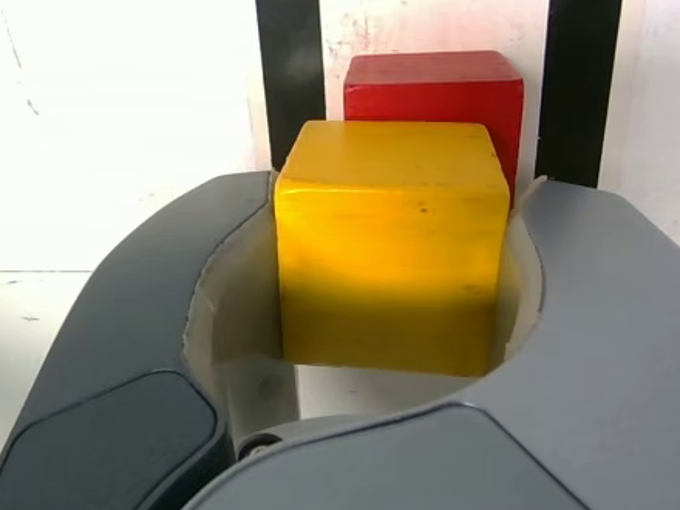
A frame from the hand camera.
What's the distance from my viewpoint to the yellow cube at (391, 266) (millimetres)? 107 millimetres from the camera.
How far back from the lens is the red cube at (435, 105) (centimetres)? I'd estimate 14 centimetres.
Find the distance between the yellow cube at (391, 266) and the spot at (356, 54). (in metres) Estimated: 0.09 metres.
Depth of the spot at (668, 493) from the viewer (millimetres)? Around 57 millimetres.
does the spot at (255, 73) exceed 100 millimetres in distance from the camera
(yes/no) yes
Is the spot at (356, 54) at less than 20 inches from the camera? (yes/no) yes
